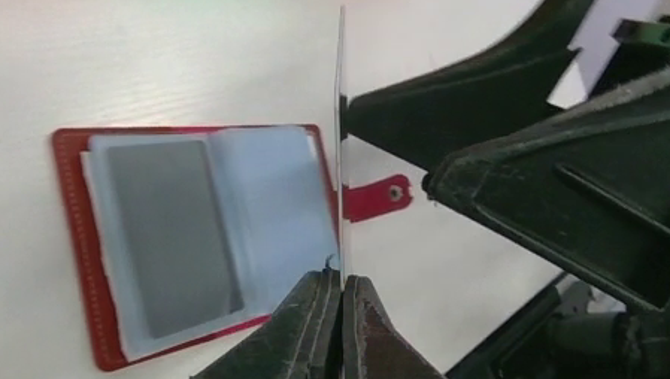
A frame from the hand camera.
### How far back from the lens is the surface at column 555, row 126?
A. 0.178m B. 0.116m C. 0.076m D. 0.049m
A

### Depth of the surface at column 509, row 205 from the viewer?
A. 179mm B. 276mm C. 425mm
A

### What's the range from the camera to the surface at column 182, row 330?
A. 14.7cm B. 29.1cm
B

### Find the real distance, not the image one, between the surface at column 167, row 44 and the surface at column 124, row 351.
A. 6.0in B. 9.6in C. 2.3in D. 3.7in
A

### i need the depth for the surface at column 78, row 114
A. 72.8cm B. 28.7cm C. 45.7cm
B

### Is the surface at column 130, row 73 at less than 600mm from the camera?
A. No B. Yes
B

